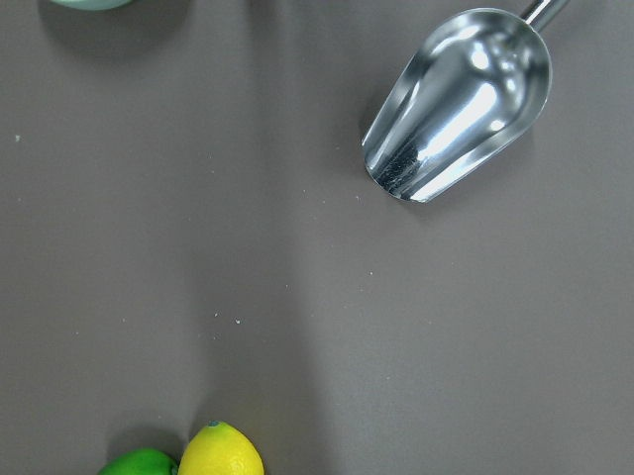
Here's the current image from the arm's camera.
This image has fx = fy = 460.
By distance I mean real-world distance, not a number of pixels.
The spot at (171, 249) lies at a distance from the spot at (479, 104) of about 27 centimetres.
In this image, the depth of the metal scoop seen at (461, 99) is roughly 34 centimetres.
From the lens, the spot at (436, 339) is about 37 centimetres away.
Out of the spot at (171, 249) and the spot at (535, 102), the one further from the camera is the spot at (171, 249).
